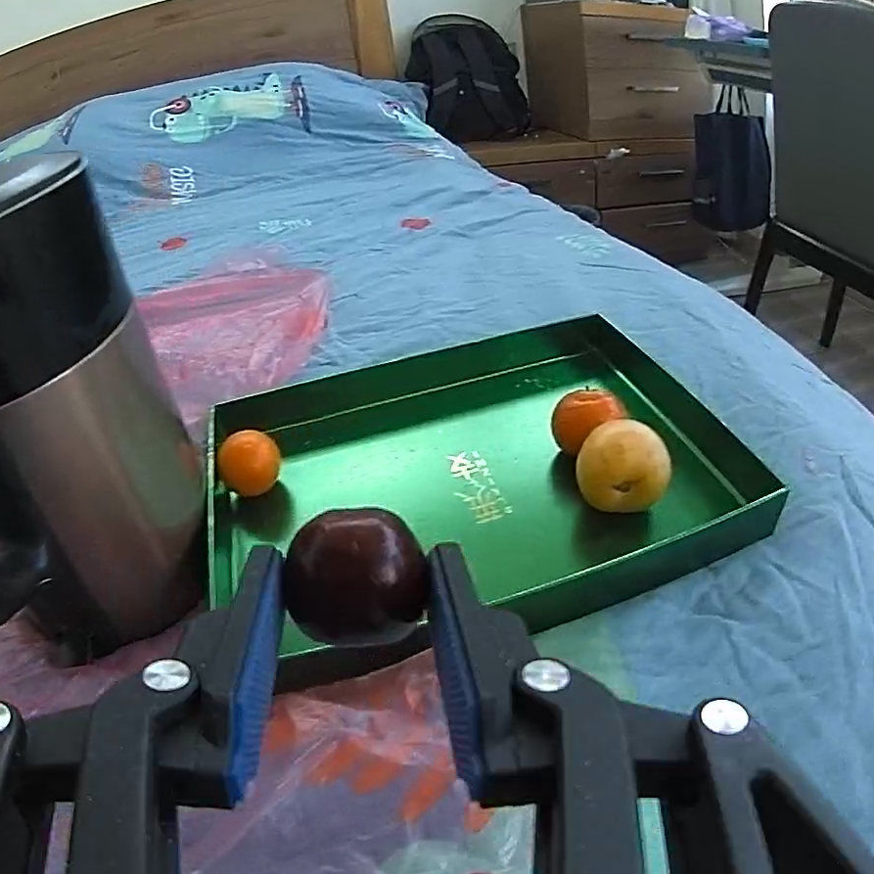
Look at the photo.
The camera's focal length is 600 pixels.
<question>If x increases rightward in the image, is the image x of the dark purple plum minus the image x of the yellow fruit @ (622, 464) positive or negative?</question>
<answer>negative</answer>
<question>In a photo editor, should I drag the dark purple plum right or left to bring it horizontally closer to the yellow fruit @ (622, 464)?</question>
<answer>right</answer>
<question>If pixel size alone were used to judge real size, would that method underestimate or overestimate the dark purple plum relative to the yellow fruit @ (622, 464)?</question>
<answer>overestimate</answer>
